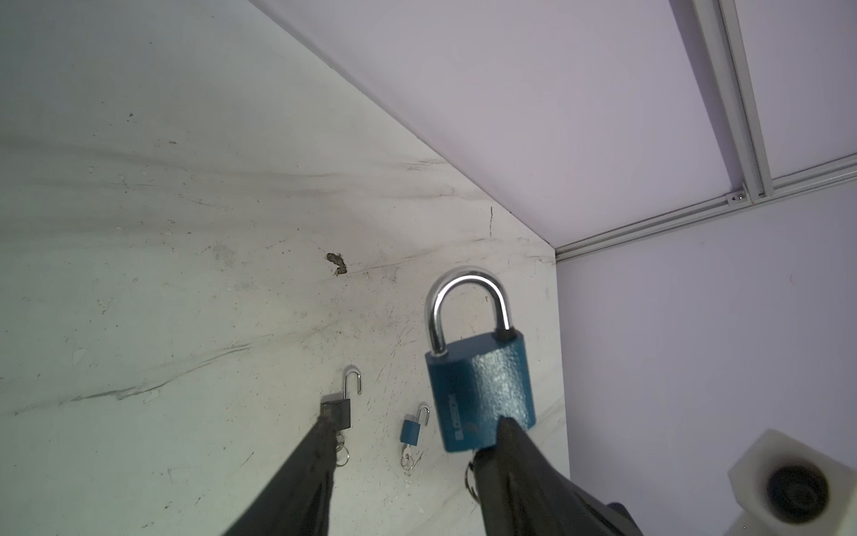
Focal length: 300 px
Prompt: Report the 3D vector pointing from the gripper's fingertips to the shackle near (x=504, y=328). Axes: x forward, y right, z up. Units: millimetres.
Response: (13, 31, 29)

Prompt: What move, in millimetres along the camera axes (x forward, y right, z up), would bring the gripper's fingertips exactly to the blue padlock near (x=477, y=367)?
Response: (12, 21, 17)

